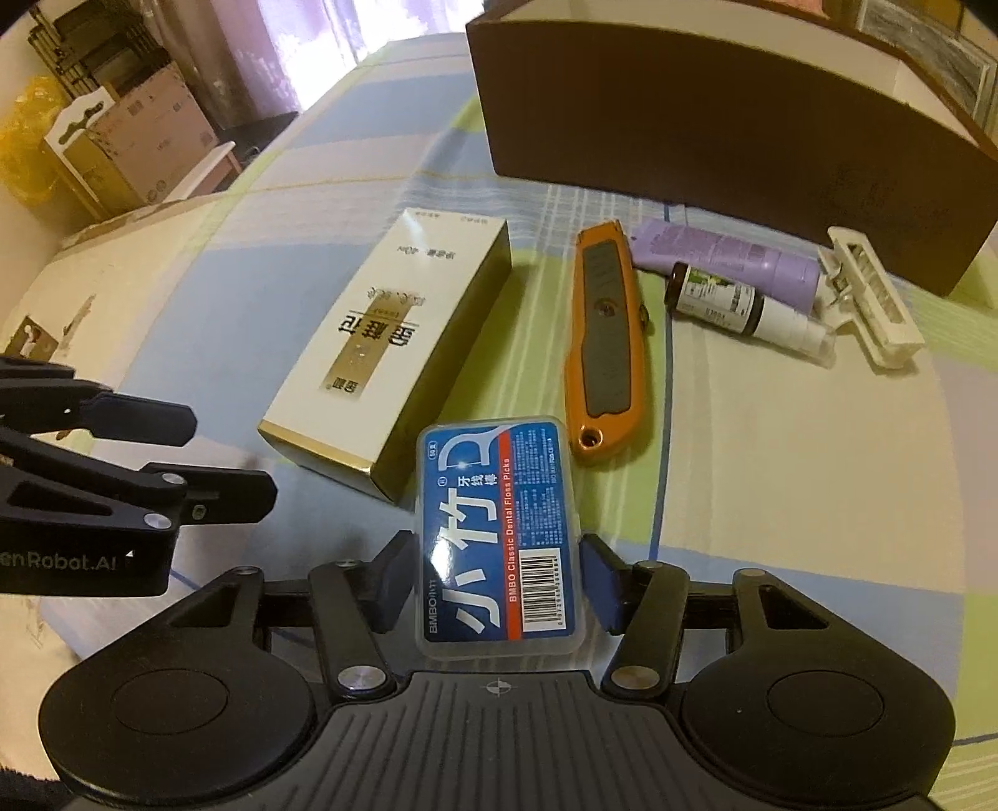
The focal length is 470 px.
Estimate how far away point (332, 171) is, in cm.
32.4
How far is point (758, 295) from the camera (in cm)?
19.1
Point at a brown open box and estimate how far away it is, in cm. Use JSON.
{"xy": [717, 125], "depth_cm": 19.5}
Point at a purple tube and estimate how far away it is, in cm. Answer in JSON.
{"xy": [730, 259], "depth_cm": 20.3}
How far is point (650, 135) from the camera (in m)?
0.220
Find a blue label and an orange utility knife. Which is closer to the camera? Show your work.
Blue label: pixel (499, 531), depth: about 13.4 cm
Orange utility knife: pixel (605, 355), depth: about 19.4 cm
Depths: 13.4 < 19.4
Answer: blue label
